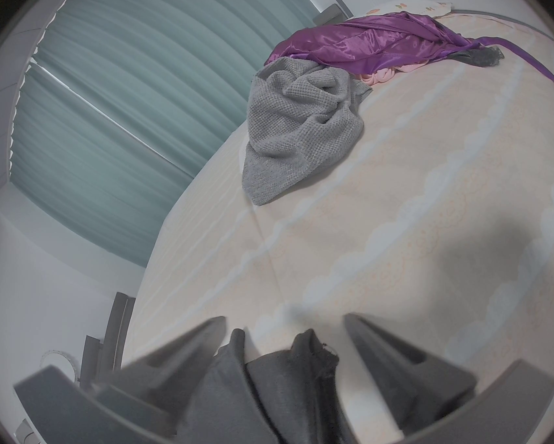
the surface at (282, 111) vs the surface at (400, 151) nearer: The surface at (400, 151)
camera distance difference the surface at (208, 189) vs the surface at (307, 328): 42.1 centimetres
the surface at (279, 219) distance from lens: 18.2 centimetres
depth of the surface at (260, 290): 14.9 centimetres
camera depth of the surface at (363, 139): 15.8 centimetres
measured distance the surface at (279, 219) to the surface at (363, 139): 12.6 centimetres
